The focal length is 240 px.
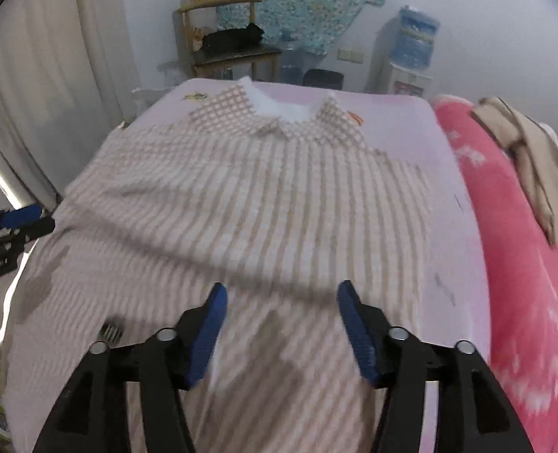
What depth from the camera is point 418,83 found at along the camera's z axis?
104.1cm

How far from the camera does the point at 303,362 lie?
11.8cm

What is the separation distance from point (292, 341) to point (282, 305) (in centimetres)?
2.4

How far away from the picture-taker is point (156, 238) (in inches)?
6.74

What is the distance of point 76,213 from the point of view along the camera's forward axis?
0.631ft

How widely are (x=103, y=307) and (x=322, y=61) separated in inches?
66.06

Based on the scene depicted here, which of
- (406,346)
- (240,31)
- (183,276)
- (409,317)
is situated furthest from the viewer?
(240,31)

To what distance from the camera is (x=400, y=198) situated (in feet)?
0.631

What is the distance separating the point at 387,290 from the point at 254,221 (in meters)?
0.103

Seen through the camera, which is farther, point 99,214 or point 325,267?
point 99,214

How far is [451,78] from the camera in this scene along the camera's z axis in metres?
0.990

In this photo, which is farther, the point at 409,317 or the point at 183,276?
the point at 183,276

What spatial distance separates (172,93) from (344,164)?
396 millimetres

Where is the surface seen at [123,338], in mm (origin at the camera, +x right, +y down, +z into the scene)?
(-115, 82, 136)

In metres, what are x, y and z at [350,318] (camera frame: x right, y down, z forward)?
(0.029, 0.038, 0.091)

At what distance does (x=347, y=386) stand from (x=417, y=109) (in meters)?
0.430

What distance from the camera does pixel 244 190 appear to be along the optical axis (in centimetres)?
19.4

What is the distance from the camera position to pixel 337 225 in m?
0.172

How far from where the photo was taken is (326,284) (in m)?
0.146

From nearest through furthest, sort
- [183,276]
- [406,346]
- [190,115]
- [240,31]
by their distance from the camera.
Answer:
[406,346], [183,276], [190,115], [240,31]

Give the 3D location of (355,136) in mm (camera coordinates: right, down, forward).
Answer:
(87, -104, 254)

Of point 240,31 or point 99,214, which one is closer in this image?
point 99,214

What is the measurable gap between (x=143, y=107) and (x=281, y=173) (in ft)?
4.545
